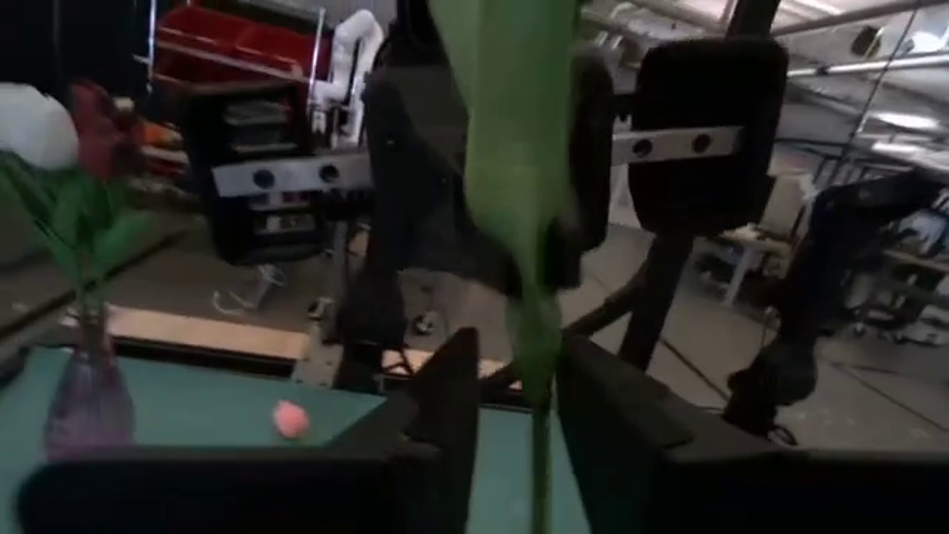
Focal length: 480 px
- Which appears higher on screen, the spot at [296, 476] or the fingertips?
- The fingertips
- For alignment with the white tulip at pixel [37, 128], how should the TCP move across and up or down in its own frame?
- Left 30.4 centimetres, then up 3.7 centimetres
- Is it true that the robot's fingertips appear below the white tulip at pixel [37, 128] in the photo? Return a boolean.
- True
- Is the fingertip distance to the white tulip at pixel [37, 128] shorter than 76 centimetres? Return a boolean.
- True
